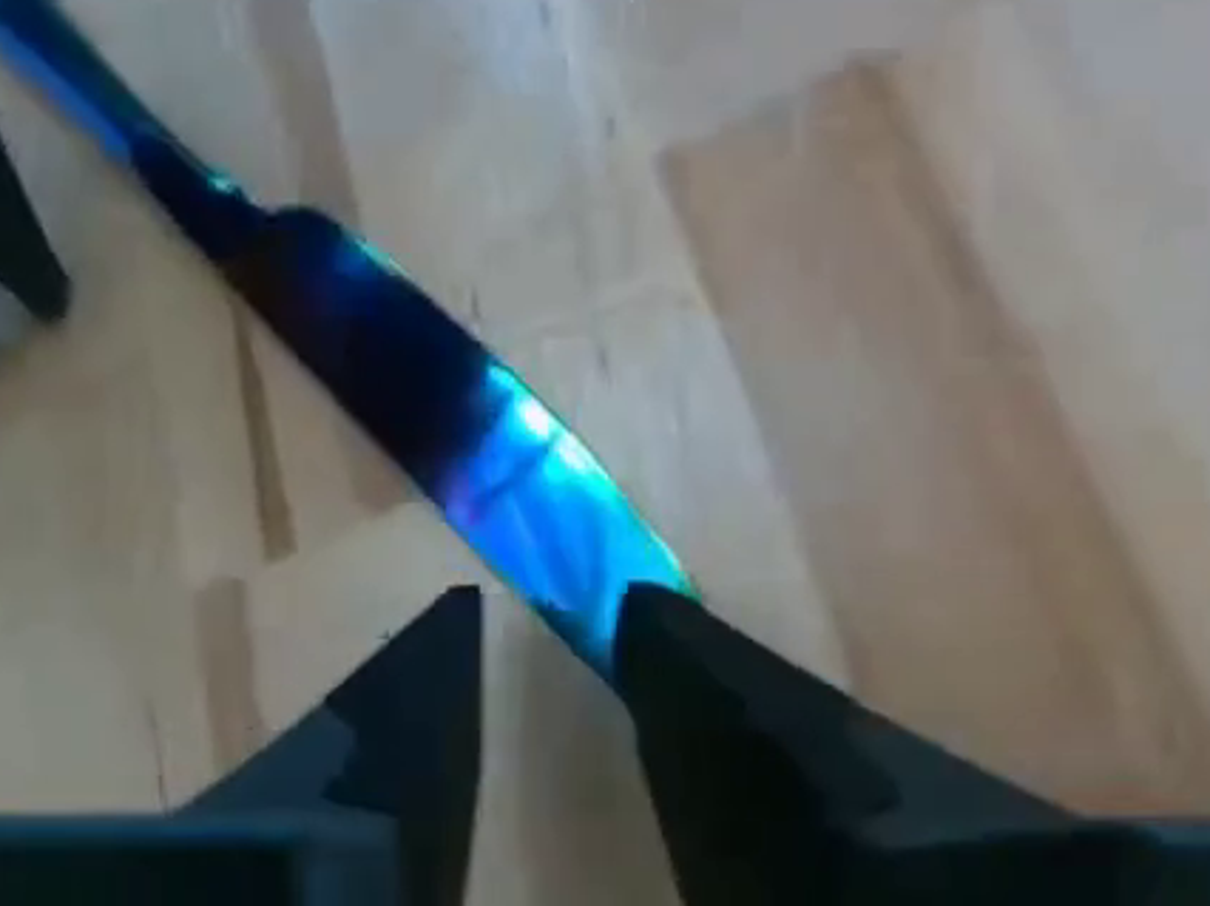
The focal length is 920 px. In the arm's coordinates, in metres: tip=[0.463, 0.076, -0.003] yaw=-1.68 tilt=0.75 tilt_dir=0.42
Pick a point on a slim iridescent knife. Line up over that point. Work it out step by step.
Slim iridescent knife: pixel (521, 487)
Going straight down, the gripper lands at: (582, 629)
Gap right in the picture ≈ -0.007 m
Gap up in the picture ≈ 0.018 m
Picture right, in the arm's axes = (cos(yaw), sin(yaw)) = (cos(-1.68), sin(-1.68)) = (-0.109, -0.994)
Picture up, in the arm's axes = (-sin(yaw), cos(yaw)) = (0.994, -0.109)
Move = gap right × picture right + gap up × picture up = -0.007 × (-0.109, -0.994) + 0.018 × (0.994, -0.109) = (0.019, 0.005) m
New position = tip + move = (0.463, 0.076) + (0.019, 0.005) = (0.482, 0.081) m
Distance to move = √(0.019² + 0.005²) = 0.01965 m
Lined up already (within 0.02 m)? 0.01965 < 0.02, so yes
